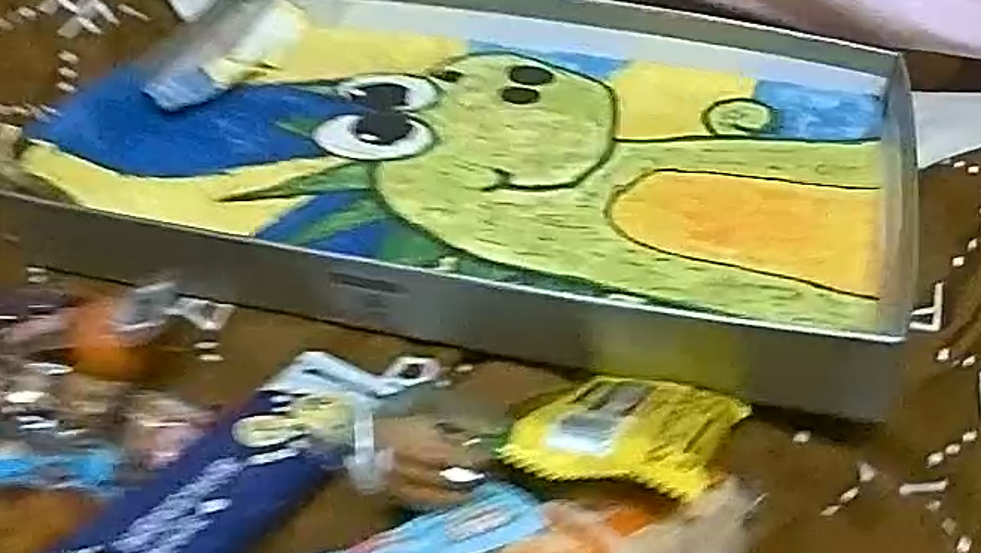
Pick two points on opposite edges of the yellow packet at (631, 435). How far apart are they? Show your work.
True size ~ 5.9 cm
Opposite edges: (516, 417), (722, 450)
Apparent size = sqrt((722 - 516)**2 + (450 - 417)**2) = 209 px
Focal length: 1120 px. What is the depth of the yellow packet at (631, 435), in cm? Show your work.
Distance from the camera = focal length * true size / apparent size = 1120 * 5.9 / 209 = 31.6 cm
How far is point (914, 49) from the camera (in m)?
0.531
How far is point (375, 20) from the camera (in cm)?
59.3
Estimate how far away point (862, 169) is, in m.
0.496
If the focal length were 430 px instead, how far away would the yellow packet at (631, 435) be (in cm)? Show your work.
Distance from the camera = focal length * true size / apparent size = 430 * 5.9 / 209 = 12.1 cm
